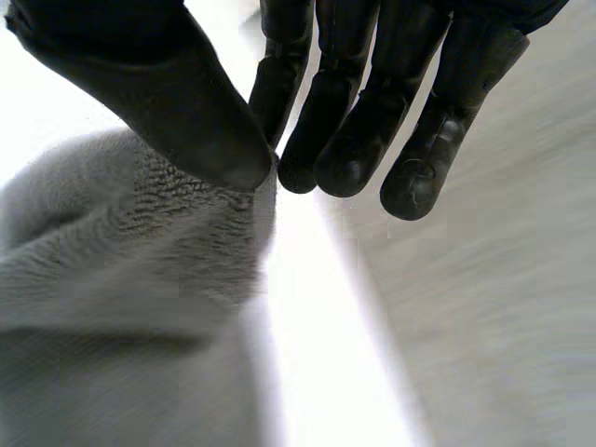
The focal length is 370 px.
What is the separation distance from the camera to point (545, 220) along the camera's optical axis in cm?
51.5

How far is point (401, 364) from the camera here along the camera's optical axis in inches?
24.22

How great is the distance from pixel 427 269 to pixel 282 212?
0.257 metres

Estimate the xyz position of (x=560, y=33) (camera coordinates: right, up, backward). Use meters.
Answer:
(0.379, 0.268, -0.519)

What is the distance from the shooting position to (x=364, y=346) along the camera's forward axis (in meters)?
0.617

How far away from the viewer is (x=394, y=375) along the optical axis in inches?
24.43

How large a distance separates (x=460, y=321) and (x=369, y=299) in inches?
6.06

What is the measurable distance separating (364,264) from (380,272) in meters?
0.032

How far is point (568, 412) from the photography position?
0.485m

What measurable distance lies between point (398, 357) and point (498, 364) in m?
0.152

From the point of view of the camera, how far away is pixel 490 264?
0.550m

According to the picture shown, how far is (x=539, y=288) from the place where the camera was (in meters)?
0.513

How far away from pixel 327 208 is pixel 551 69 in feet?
1.351

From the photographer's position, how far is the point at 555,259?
504mm

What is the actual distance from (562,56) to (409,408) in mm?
583

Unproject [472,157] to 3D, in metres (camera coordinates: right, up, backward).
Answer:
(0.280, 0.099, -0.575)

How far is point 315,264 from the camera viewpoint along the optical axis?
617 millimetres

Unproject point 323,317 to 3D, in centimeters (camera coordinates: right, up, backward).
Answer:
(4.5, -15.0, -56.9)
